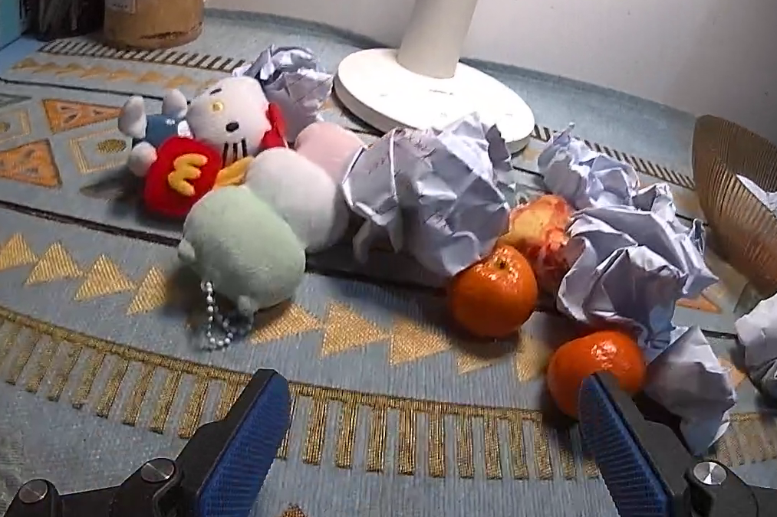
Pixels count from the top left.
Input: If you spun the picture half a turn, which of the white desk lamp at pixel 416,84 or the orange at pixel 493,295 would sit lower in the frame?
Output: the white desk lamp
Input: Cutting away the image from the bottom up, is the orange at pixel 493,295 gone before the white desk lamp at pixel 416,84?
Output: yes
